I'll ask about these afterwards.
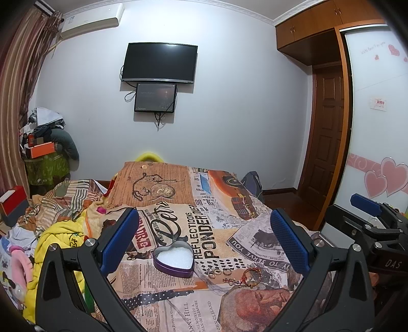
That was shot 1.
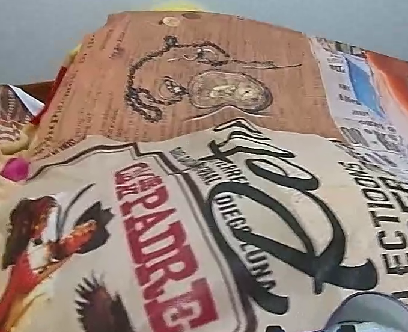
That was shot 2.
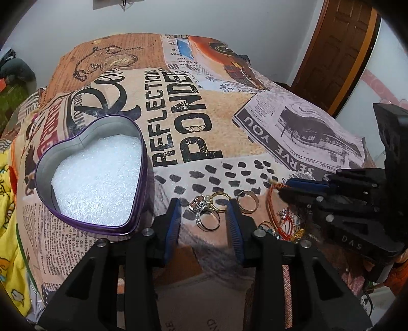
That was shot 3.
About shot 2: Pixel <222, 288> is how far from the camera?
about 0.20 metres

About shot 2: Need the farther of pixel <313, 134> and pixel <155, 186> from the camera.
pixel <313, 134>

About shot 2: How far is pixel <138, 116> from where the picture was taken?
about 0.48 metres

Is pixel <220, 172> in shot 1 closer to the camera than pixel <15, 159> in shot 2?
no

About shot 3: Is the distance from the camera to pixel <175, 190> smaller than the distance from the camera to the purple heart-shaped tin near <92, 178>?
no

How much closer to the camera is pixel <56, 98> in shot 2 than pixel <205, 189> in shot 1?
0.37 metres

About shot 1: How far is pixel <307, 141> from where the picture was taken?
about 1.96 metres

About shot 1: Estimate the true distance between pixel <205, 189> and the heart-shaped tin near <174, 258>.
about 0.55 metres

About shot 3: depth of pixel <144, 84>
about 0.19 metres

